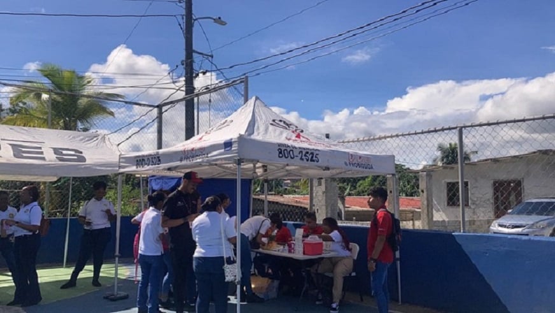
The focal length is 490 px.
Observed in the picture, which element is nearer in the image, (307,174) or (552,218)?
(307,174)

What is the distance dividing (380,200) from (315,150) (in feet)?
3.40

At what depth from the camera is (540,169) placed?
10742mm

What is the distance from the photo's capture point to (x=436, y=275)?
271 inches

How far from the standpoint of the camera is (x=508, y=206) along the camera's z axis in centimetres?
1561

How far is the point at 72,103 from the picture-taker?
52.0 ft

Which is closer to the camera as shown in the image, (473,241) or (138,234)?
(473,241)

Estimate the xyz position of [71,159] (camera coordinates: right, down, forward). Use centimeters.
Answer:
(-384, 6, 912)

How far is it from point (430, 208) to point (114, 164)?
6480 millimetres

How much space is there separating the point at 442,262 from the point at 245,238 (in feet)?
9.27

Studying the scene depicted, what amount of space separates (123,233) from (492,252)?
9.44m

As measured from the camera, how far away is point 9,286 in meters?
9.05

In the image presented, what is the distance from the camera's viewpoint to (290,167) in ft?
26.6

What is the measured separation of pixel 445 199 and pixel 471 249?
14.6m

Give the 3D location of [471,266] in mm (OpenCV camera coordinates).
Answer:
(2551, 1450, 6430)

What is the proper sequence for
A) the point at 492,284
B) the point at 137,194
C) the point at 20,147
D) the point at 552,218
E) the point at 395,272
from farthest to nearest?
the point at 137,194 → the point at 552,218 → the point at 20,147 → the point at 395,272 → the point at 492,284

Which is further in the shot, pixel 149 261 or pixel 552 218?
pixel 552 218

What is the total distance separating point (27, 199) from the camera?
730cm

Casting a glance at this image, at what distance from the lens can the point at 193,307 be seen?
6.98 m

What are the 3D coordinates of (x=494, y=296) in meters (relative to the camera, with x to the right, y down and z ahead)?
(2.74, 1.75, 6.15)

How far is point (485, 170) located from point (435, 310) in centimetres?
1020

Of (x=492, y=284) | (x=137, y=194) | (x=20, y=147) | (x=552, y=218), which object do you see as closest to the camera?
(x=492, y=284)

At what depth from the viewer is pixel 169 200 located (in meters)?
6.28
